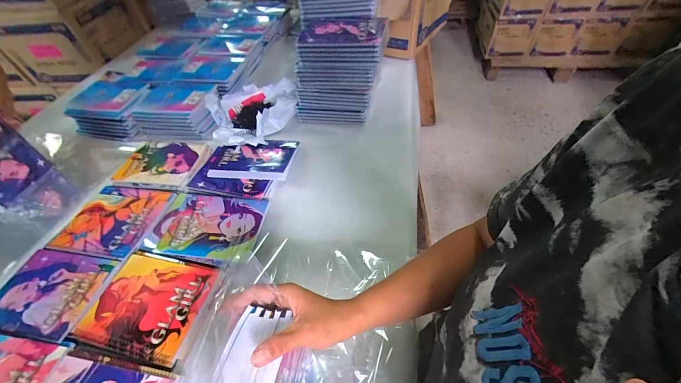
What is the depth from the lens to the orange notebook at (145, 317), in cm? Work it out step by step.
Edge pixels: (71, 335), (218, 272)
Actual size across the line of sight: about 27.9 cm
Size in pixels = sqrt((218 - 71)^2 + (335 - 272)^2) = 160 px
Focal length: about 290 px
Depth = focal length * actual size / size in pixels = 290 * 27.9 / 160 = 50.6 cm
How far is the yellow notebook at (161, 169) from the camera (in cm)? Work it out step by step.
Edge pixels: (111, 181), (211, 147)
Actual size across the line of sight: about 27.3 cm
Size in pixels = sqrt((211 - 111)^2 + (181 - 147)^2) = 106 px
Depth = focal length * actual size / size in pixels = 290 * 27.3 / 106 = 74.7 cm
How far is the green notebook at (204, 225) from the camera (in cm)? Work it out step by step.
Edge pixels: (145, 234), (255, 243)
Actual size across the line of sight: about 23.1 cm
Size in pixels = sqrt((255 - 145)^2 + (243 - 234)^2) = 110 px
Depth = focal length * actual size / size in pixels = 290 * 23.1 / 110 = 60.9 cm
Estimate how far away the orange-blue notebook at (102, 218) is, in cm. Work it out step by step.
Edge pixels: (46, 246), (175, 193)
Actual size across the line of sight: about 30.5 cm
Size in pixels = sqrt((175 - 46)^2 + (246 - 193)^2) = 139 px
Depth = focal length * actual size / size in pixels = 290 * 30.5 / 139 = 63.6 cm
